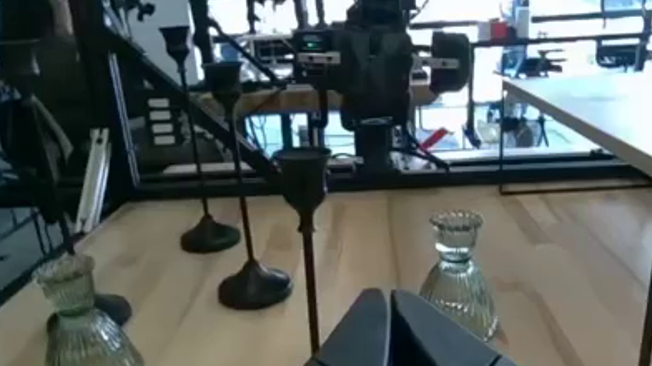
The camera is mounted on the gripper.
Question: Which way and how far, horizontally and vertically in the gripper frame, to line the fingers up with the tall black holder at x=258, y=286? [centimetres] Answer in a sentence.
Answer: The alignment correction needed for the tall black holder at x=258, y=286 in the tool frame is 9.0 cm left and 16.5 cm down.

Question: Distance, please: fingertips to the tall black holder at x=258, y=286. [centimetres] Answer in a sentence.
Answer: The fingertips are 38.7 cm from the tall black holder at x=258, y=286.

